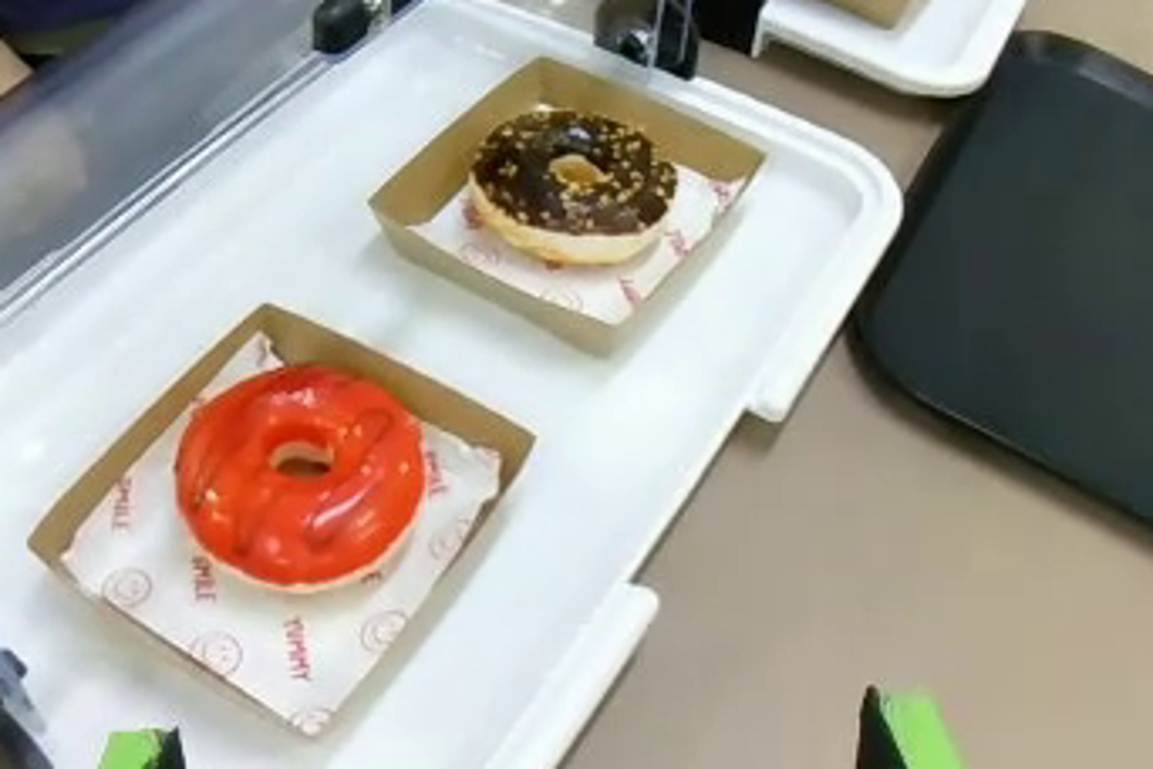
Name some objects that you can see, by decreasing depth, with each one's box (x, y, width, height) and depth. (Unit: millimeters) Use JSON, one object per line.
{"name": "brown cardboard box", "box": [371, 57, 394, 297], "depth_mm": 554}
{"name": "chocolate donut", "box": [469, 108, 209, 155], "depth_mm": 532}
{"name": "red frosted donut", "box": [175, 364, 250, 226], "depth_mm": 432}

